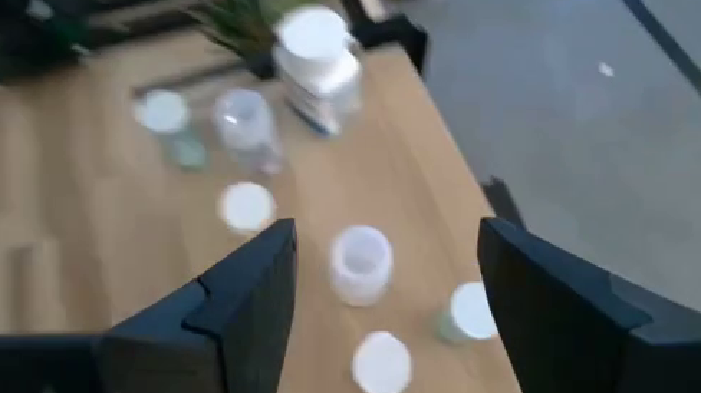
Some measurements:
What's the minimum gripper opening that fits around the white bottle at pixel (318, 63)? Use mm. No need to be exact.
47
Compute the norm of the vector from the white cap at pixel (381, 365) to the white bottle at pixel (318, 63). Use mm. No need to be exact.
164
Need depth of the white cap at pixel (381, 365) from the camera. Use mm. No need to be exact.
212
